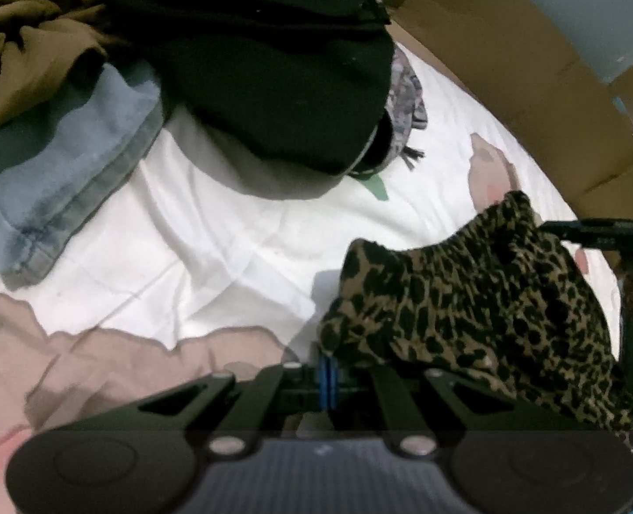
foreground pick, the spot at [342, 374] vs the spot at [194, 219]	the spot at [342, 374]
range the spot at [342, 374] to the spot at [449, 125]	355 millimeters
which farther the spot at [267, 354] or the spot at [394, 502]	the spot at [267, 354]
depth at the spot at [274, 99]	169 millimeters
the spot at [297, 203] depth value	214 millimeters
range to the spot at [449, 125]	349 millimeters
est. distance the spot at [194, 219] to the spot at [267, 354]	86 millimeters
